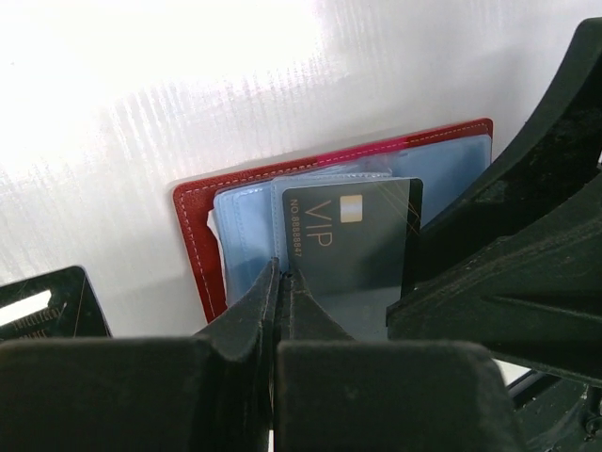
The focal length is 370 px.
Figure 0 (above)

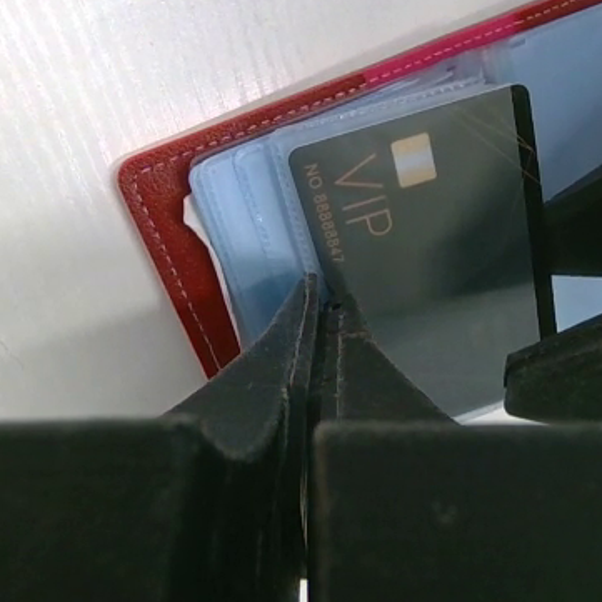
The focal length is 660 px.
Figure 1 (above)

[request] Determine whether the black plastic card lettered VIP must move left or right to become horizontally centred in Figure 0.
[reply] right
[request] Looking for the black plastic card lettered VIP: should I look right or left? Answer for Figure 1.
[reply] right
